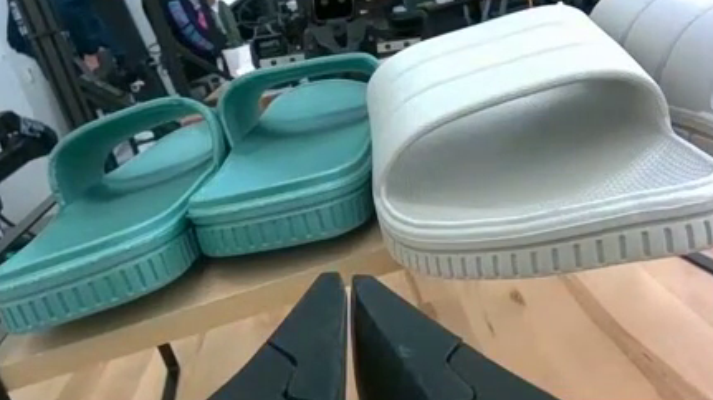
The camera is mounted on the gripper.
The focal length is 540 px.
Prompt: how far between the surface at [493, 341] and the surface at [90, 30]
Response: 254.5 cm

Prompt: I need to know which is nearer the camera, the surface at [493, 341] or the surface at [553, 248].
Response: the surface at [553, 248]

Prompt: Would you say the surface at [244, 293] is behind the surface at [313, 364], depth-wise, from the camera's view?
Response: yes

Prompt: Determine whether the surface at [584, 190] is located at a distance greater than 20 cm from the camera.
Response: no

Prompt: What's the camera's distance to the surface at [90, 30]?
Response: 236.7 cm

